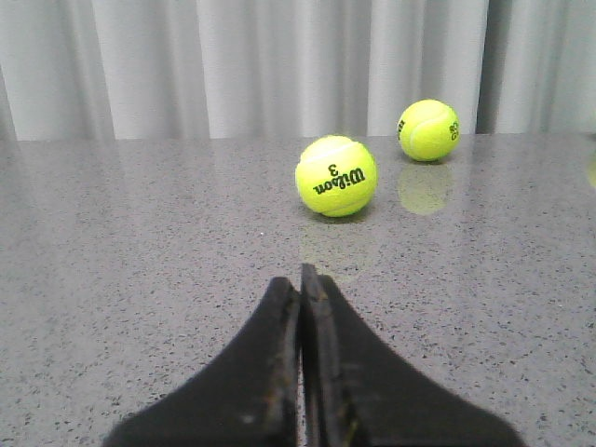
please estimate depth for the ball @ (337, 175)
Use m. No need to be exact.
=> About 0.37 metres.
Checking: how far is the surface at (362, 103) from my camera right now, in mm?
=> About 661 millimetres.
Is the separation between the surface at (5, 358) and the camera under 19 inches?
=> Yes.
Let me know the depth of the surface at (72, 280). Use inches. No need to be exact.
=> About 13 inches.
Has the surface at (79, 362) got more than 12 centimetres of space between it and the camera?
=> Yes.
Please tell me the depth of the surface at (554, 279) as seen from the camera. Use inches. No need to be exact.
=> About 12 inches.
